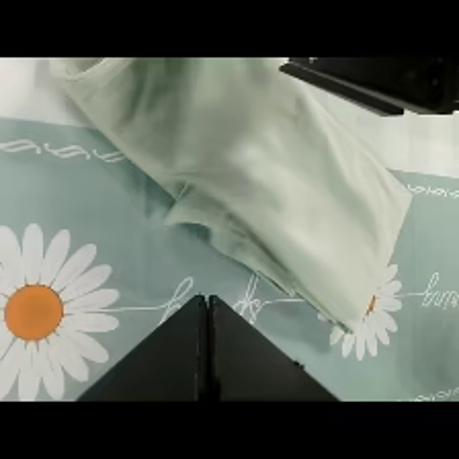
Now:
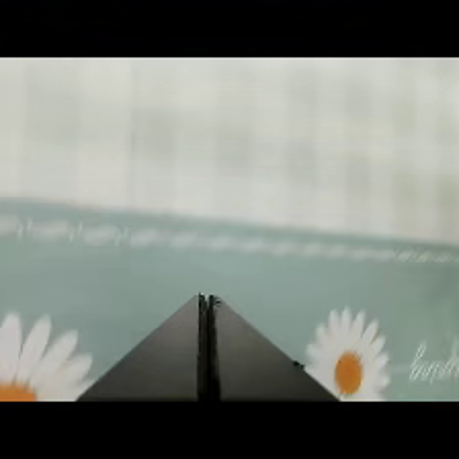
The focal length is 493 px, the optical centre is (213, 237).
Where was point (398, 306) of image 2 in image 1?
[413, 235]
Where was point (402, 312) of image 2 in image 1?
[417, 241]
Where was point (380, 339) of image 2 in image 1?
[393, 266]
